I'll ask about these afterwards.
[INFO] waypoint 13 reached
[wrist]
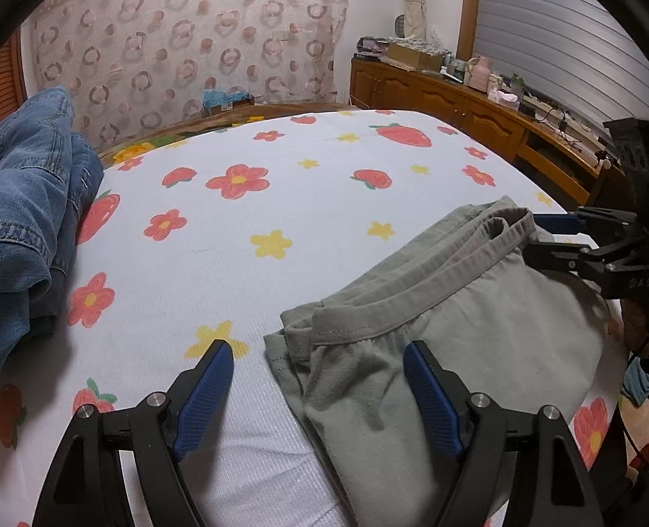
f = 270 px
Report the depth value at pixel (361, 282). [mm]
145 millimeters
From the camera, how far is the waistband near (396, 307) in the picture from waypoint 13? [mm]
123 millimeters
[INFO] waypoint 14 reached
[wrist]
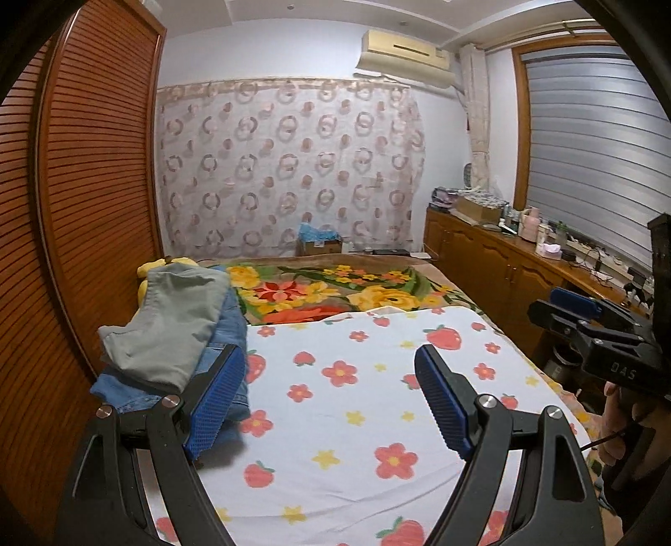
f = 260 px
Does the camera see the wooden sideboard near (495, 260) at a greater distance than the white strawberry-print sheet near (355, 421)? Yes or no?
yes
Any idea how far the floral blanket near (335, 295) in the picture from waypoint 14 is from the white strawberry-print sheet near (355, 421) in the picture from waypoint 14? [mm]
900 millimeters
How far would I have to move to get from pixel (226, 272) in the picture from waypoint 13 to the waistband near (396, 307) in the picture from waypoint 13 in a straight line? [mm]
94 millimeters
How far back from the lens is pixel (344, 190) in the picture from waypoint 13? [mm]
211 millimeters
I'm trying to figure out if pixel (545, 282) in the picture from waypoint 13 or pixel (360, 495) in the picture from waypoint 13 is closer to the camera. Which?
pixel (360, 495) in the picture from waypoint 13
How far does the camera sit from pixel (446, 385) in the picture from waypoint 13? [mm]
78 millimeters
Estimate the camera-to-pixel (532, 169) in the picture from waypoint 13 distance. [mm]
1000 millimeters
